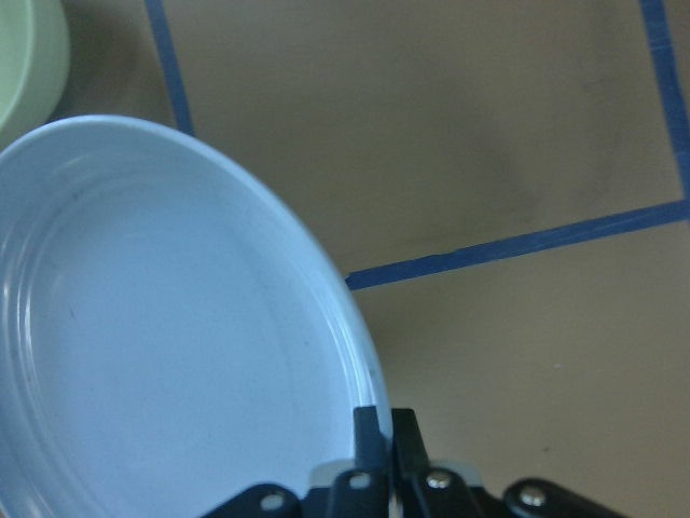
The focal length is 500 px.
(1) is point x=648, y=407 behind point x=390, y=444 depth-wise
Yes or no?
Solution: yes
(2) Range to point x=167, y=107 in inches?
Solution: 11
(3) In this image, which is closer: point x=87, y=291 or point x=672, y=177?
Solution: point x=87, y=291
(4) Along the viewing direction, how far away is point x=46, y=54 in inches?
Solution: 10
